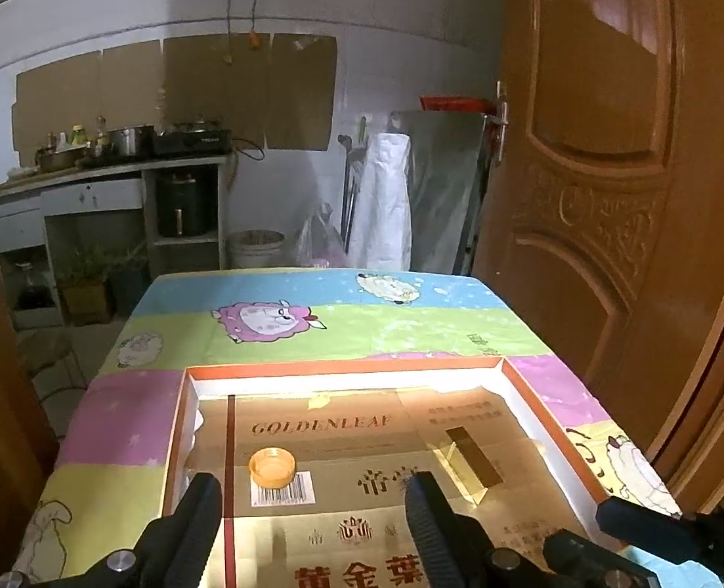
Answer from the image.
[INFO] proximity winner the spot at pixel 397,126 vs the gold rectangular block at 472,465: the gold rectangular block at 472,465
[INFO] depth at the shallow red-rimmed cardboard tray at 545,419: 31.0 centimetres
[INFO] point-to-point distance the orange bottle cap at 272,467–the cartoon sheep cloth at 269,317: 25.3 centimetres
[INFO] the kitchen counter at 104,174 distance from lens: 134.6 centimetres
[INFO] depth difference (the spot at pixel 264,56 farther than the carved wooden door at 616,179): 113.6 centimetres
[INFO] distance from camera to the cartoon sheep cloth at 269,317: 47.4 centimetres
